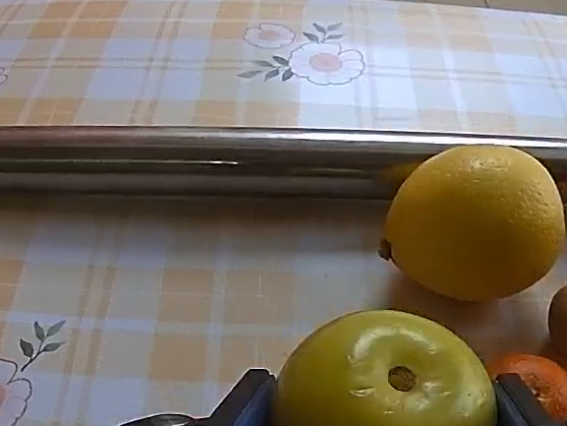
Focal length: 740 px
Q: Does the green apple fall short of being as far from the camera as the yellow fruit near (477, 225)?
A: Yes.
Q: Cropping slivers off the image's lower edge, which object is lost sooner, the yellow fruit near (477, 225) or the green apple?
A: The green apple.
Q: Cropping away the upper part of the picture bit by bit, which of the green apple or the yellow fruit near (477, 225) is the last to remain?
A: The green apple.
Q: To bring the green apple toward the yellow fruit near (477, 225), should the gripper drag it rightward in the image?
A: Yes.
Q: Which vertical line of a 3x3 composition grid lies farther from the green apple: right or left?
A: Left.
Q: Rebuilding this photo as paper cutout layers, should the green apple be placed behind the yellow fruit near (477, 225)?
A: No.
